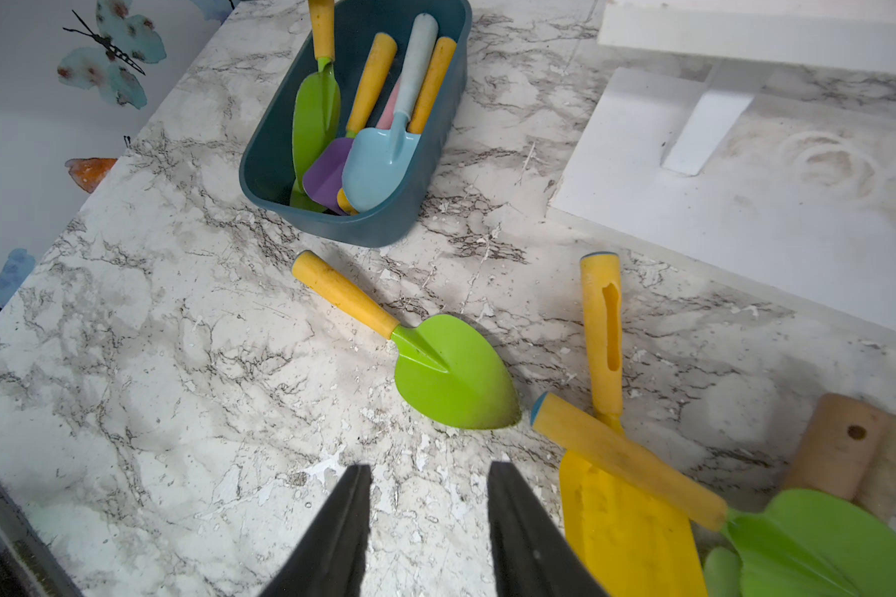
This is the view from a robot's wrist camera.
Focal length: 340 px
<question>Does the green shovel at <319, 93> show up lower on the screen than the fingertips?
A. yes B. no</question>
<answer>B.</answer>
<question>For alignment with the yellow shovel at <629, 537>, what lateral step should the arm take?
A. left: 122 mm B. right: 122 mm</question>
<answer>B.</answer>
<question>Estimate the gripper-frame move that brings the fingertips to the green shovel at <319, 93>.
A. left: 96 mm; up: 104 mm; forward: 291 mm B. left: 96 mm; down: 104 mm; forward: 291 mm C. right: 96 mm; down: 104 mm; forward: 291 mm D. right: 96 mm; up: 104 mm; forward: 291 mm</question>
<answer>A.</answer>
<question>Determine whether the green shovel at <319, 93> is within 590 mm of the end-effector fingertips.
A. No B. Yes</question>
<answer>B.</answer>
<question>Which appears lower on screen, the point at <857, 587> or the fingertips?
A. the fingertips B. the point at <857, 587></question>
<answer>B.</answer>
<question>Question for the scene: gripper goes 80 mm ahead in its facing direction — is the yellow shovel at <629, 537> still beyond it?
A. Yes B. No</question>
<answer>B.</answer>
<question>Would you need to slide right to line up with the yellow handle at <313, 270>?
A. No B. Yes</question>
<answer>A.</answer>
